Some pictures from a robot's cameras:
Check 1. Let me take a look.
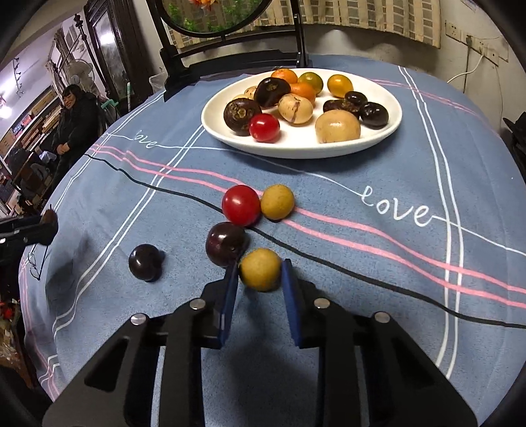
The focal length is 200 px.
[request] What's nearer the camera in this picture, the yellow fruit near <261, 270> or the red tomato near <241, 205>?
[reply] the yellow fruit
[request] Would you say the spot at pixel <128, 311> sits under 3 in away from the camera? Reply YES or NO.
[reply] NO
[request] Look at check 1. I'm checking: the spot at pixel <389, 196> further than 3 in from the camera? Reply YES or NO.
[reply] YES
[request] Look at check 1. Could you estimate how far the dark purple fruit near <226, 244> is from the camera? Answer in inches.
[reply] 5.2 in
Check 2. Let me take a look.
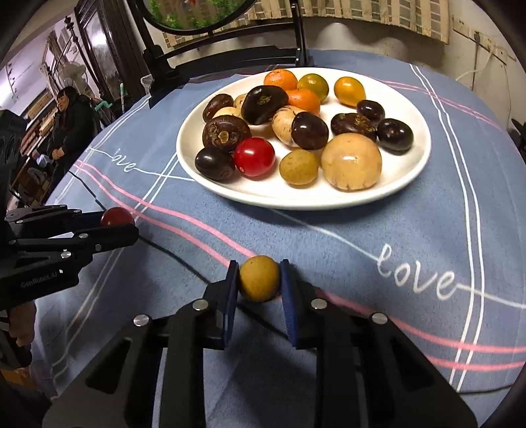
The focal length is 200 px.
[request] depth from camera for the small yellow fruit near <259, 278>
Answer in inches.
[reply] 4.2 in
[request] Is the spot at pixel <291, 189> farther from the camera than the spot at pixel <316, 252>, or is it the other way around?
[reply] the spot at pixel <291, 189>
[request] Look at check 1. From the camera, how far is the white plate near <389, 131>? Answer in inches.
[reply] 5.7 in
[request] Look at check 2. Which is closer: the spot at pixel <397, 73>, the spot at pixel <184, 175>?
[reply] the spot at pixel <184, 175>
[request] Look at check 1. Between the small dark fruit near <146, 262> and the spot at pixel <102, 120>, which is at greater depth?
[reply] the spot at pixel <102, 120>
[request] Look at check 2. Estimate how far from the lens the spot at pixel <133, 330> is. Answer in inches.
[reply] 2.2 in
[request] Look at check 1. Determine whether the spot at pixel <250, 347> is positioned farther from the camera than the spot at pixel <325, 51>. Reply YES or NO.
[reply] NO
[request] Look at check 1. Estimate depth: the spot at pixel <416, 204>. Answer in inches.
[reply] 5.2 in
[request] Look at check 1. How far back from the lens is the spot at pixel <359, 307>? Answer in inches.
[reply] 4.1 in
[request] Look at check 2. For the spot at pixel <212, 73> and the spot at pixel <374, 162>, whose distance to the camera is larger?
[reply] the spot at pixel <212, 73>
